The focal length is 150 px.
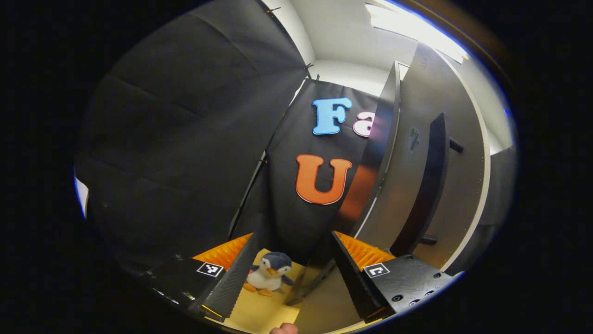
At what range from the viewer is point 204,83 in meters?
0.396

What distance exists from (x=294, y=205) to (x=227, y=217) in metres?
0.419

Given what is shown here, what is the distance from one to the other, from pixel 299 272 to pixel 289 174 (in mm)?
606

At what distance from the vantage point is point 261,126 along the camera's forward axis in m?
0.795

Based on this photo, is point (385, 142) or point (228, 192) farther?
point (228, 192)

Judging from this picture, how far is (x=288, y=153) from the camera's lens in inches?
35.28

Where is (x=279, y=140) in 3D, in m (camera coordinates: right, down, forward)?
(-0.104, -0.208, 0.923)

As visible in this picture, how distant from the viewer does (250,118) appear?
2.284 feet

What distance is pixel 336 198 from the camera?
31.34 inches

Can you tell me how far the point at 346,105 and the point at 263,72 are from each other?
2.001ft

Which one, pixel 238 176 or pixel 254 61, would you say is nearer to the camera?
pixel 254 61

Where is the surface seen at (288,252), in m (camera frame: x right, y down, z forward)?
(-0.044, 0.583, 0.776)

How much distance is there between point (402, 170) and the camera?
221mm

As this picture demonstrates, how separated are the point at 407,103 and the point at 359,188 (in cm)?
30.1

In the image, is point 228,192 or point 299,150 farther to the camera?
point 299,150

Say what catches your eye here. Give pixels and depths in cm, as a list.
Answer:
- toy penguin (268,279): 33.5 cm

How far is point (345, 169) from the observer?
83.0 centimetres

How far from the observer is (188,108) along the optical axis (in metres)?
0.396
